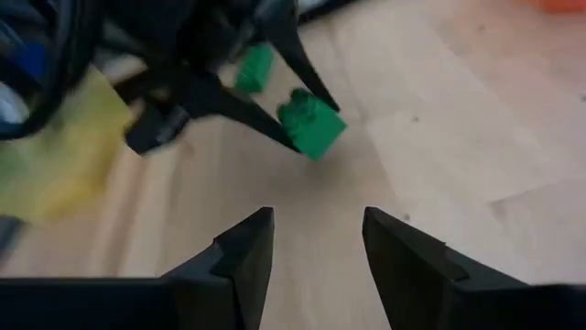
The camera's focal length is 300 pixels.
How wide does the hand have to open to take the green block at (314, 126)? I need it in cm. Return JSON.
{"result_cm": 3.2}
Estimate how far from the lens the green block at (314, 126) is. I need it in cm. Return JSON.
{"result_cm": 18.6}
